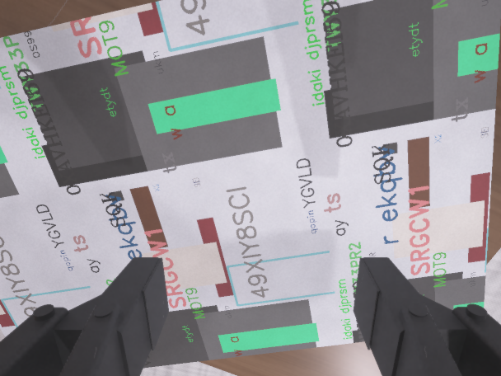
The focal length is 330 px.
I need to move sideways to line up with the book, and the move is 5 mm to the left.
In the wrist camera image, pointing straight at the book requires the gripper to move up.
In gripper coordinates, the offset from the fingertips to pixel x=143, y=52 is 42 mm to the left, 77 mm up and 32 mm forward.
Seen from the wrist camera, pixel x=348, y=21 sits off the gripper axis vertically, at 87 mm up.
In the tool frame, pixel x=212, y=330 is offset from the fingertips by 25 mm to the left, 49 mm down and 31 mm forward.
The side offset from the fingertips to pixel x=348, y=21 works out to 30 mm to the right.
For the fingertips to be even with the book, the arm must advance 31 mm.
